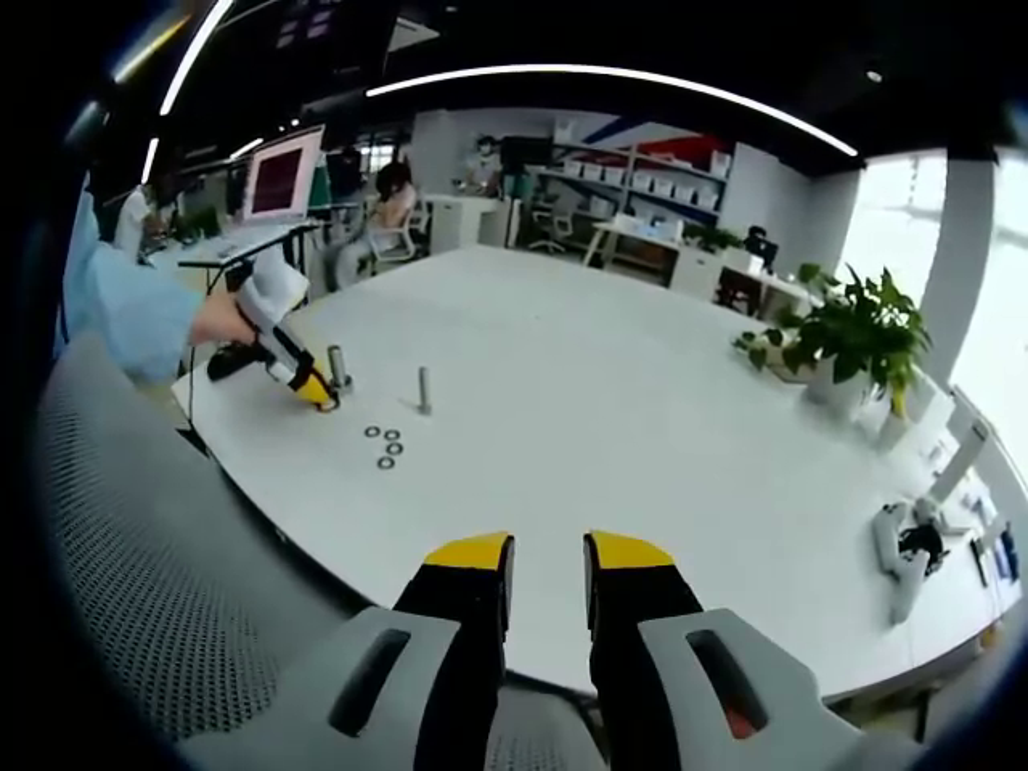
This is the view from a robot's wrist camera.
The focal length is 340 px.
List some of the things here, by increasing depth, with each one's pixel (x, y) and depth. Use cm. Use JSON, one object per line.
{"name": "metal cylinder", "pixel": [334, 354], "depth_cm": 37.5}
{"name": "green potted plant", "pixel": [709, 238], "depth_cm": 280.5}
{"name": "white storage bin", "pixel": [720, 166], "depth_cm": 362.6}
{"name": "white storage bin", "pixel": [683, 193], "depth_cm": 406.5}
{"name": "white office chair", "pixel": [559, 227], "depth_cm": 461.5}

